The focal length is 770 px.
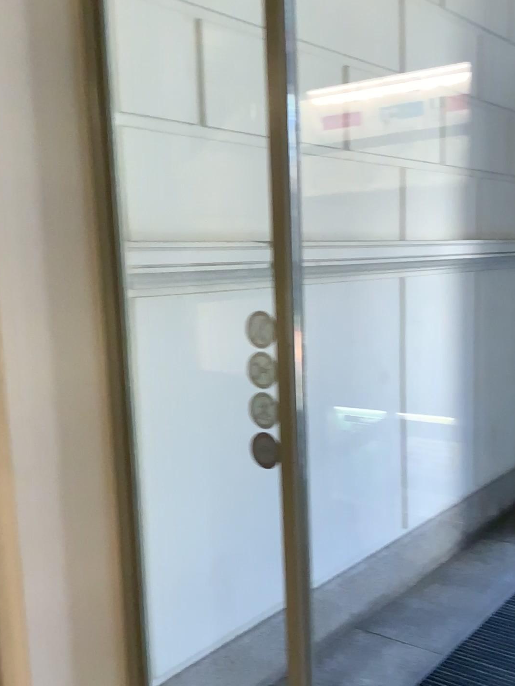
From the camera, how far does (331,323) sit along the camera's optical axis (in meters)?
3.46

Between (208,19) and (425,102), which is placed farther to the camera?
(425,102)

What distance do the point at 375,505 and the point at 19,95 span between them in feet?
8.61

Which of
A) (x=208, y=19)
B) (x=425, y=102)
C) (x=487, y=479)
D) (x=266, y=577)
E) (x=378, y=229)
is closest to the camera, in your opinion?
(x=208, y=19)

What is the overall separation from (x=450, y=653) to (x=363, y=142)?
235 centimetres

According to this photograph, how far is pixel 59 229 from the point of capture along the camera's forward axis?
85.3 inches

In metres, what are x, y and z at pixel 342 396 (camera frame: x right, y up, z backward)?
(0.39, -0.25, -3.57)

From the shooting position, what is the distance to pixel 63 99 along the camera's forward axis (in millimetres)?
2154

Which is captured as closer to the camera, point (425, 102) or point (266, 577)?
point (266, 577)

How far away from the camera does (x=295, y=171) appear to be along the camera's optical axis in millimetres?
3152

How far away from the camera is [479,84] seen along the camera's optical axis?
4.49 m

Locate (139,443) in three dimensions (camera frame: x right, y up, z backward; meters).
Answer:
(-0.40, -0.34, -2.60)

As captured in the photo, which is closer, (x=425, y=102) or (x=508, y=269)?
(x=425, y=102)

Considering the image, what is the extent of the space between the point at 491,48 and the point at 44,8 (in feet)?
10.6

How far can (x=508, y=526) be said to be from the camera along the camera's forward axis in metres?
4.88

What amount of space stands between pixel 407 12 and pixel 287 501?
303cm

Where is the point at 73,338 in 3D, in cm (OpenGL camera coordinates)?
(-53, 1, -223)

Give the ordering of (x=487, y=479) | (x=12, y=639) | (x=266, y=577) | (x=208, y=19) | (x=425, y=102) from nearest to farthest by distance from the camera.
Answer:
1. (x=12, y=639)
2. (x=208, y=19)
3. (x=266, y=577)
4. (x=425, y=102)
5. (x=487, y=479)

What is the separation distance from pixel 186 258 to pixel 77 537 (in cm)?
100

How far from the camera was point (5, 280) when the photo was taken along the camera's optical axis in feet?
6.83

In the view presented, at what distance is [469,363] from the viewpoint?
4.63 metres

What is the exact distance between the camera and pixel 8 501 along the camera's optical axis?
2127 millimetres

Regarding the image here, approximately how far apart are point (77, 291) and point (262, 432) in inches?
26.8
